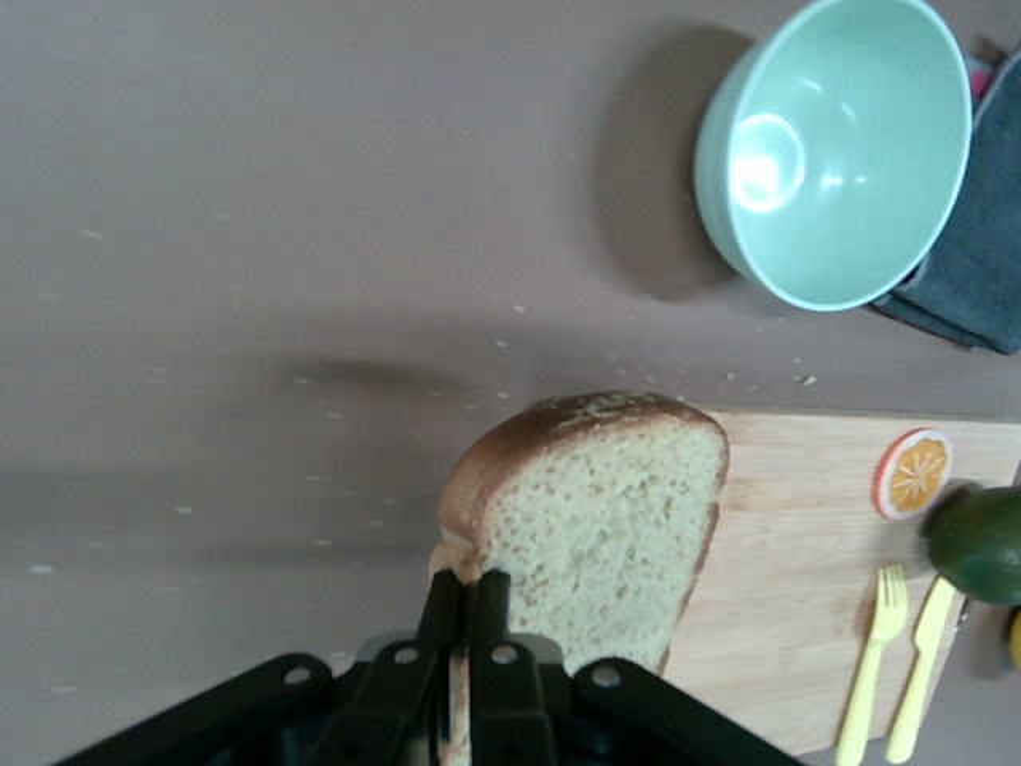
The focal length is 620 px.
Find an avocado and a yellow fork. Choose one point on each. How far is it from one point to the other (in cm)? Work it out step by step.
Avocado: at (973, 527), depth ≈ 34.5 cm
Yellow fork: at (890, 591), depth ≈ 37.5 cm
Offset in the image plane ≈ 5.4 cm
Depth offset = 37.5 - 34.5 = 3.0 cm
Distance = sqrt(offset in the image plane^2 + depth offset^2) = sqrt(5.4^2 + 3.0^2) = 6.2 cm
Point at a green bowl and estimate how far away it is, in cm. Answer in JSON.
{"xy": [831, 152], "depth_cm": 27.7}
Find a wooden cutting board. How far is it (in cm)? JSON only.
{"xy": [771, 634], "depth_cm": 36.3}
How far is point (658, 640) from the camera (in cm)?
21.2
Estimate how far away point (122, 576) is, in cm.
24.9
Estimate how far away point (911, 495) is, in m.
0.362
